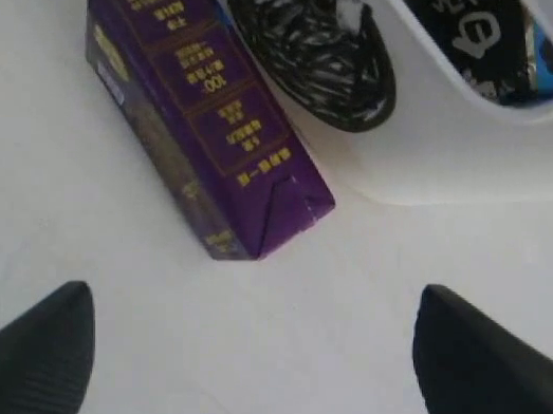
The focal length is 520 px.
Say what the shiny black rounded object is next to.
It is between the purple carton and the white container.
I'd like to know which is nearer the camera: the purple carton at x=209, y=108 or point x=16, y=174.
purple carton at x=209, y=108
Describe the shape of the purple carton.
It is a long rectangular box with flat sides.
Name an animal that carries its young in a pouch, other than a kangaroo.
A koala carries its young in a pouch.
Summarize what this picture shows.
A purple carton with gold writing lies on a pale surface beside a shiny black rounded object and a white container, with two dark gripper fingers at the lower corners.
